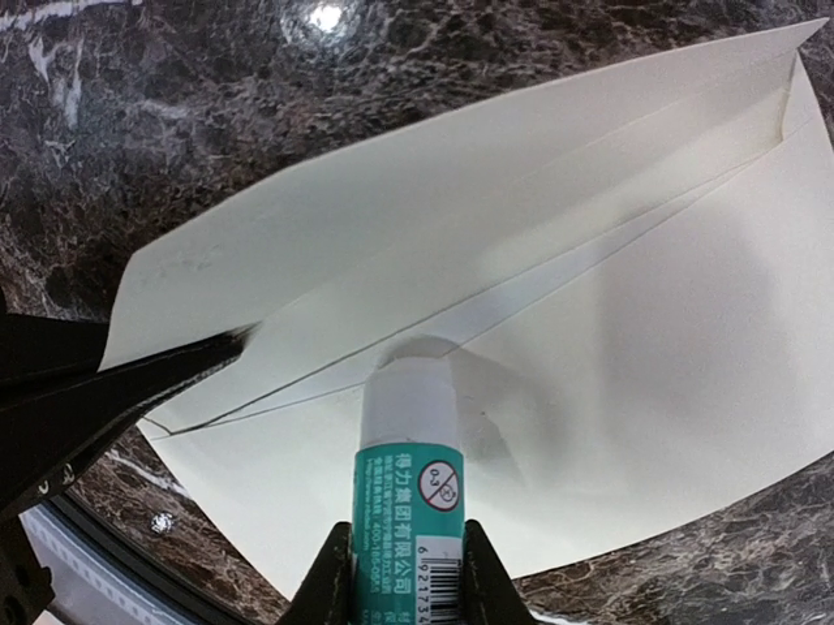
<question>depth of the teal glue stick near column 409, row 461
I need it in centimetres. Leave out the unit.</question>
<answer>8.1</answer>
<question>For a two-finger grasp, how wide is the small white cap near column 409, row 406? I need it in centimetres. Leave out the unit.</question>
<answer>2.0</answer>
<question>Range to the small white cap near column 409, row 406? I need it in centimetres. Leave out the unit.</question>
<answer>8.8</answer>
<question>Give me the depth of the envelope near column 606, row 240. I need it in centimetres. Leave out the unit.</question>
<answer>8.6</answer>
